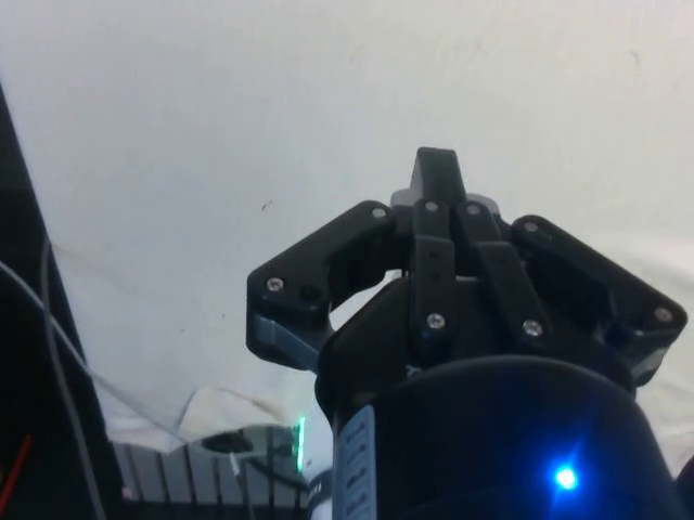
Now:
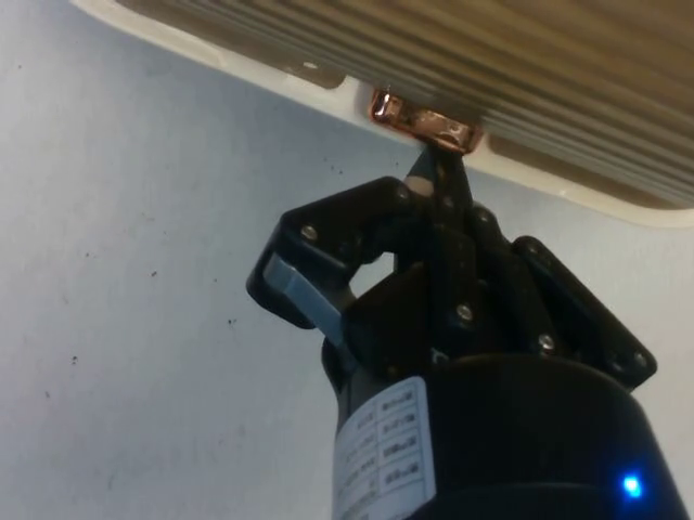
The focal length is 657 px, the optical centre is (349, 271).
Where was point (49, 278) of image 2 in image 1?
out of view
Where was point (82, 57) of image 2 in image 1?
out of view
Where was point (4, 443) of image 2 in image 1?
out of view
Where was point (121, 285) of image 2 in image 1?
out of view
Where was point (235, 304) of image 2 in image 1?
out of view
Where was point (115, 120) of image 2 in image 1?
out of view
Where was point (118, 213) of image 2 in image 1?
out of view
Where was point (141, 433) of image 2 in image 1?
[400, 17]
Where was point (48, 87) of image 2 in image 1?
out of view
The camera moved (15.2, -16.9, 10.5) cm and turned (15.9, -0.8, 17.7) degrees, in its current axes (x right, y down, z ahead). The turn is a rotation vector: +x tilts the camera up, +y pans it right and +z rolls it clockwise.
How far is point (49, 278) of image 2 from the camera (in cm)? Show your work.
Same point in image 1: out of view, so can't triangulate
Estimated depth ≈ 40.5 cm
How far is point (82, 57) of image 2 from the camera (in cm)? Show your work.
Same point in image 1: out of view, so can't triangulate
Estimated depth ≈ 35.8 cm
